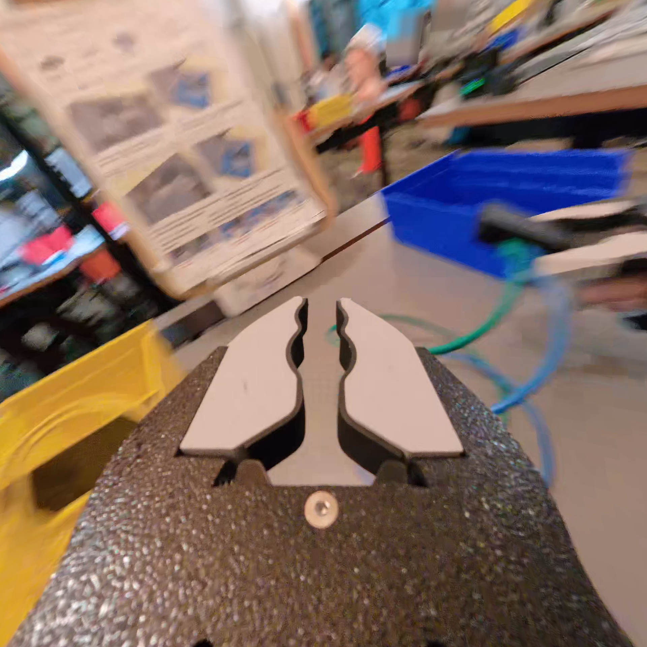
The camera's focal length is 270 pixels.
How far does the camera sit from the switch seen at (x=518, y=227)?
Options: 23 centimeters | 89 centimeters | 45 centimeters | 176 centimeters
23 centimeters

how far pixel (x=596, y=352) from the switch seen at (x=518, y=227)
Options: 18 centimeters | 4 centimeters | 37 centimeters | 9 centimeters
18 centimeters

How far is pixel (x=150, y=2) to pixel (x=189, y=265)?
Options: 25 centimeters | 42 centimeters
42 centimeters

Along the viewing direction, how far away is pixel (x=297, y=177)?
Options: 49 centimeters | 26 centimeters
49 centimeters

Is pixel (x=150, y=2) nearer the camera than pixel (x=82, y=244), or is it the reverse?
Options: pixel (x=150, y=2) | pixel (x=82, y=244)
pixel (x=150, y=2)

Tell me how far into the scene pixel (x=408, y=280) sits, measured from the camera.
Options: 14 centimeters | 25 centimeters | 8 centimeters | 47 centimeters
47 centimeters

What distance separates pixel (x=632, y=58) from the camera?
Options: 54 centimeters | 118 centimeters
54 centimeters

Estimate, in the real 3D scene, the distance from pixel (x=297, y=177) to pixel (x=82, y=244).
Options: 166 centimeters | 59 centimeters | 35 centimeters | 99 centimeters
166 centimeters

